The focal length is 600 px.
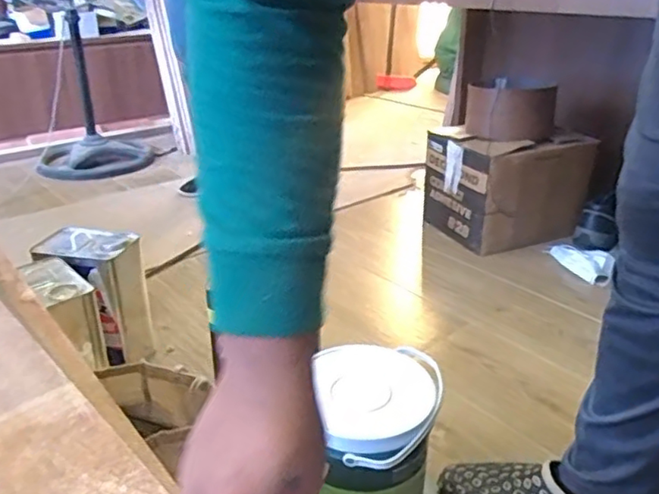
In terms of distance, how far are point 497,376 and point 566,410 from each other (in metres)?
0.131

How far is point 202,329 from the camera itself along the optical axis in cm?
133.2

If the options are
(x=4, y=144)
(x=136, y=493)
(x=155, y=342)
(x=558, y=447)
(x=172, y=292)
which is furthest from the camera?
(x=4, y=144)

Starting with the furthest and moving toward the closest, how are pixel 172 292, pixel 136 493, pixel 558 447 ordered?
pixel 172 292, pixel 558 447, pixel 136 493

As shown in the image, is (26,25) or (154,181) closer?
(154,181)

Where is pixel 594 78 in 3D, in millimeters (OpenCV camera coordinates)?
(700, -445, 1592)

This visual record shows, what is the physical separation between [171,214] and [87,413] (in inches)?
49.91

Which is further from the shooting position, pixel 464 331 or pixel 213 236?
pixel 464 331

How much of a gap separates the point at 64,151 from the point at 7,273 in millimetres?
1400

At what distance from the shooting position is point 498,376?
1.082 meters

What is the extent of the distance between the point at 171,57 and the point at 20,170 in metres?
0.620

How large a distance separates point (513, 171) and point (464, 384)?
592mm

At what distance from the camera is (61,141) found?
211.2 cm

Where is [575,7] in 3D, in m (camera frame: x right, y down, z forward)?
(0.444, -0.431, 1.088)

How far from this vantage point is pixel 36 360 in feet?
2.094

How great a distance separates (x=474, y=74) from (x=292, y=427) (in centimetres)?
170.4

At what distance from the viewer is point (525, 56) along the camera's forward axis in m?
1.764

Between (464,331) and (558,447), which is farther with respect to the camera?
(464,331)

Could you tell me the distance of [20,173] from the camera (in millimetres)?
1960

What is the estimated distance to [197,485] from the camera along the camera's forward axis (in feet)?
1.132

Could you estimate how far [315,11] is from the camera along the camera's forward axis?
340 millimetres

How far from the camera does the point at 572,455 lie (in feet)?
2.474

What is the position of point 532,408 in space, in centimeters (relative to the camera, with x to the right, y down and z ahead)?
(33.9, 26.9, 100.6)
